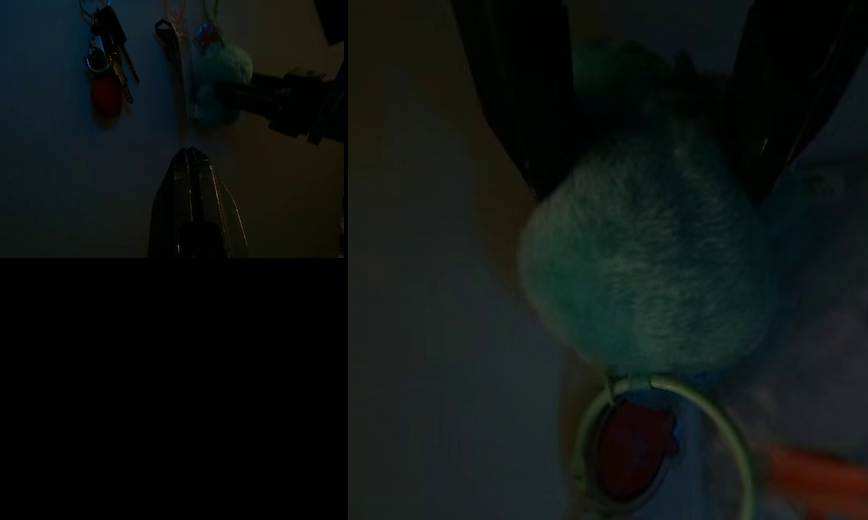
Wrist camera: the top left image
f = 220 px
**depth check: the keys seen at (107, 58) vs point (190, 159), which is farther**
The farther one is the keys seen at (107, 58).

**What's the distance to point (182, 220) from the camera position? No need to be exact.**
I'd say 7 cm.

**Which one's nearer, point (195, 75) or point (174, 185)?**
point (174, 185)

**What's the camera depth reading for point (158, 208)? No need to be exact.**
Roughly 8 cm.

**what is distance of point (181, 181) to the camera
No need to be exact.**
8 cm from the camera.

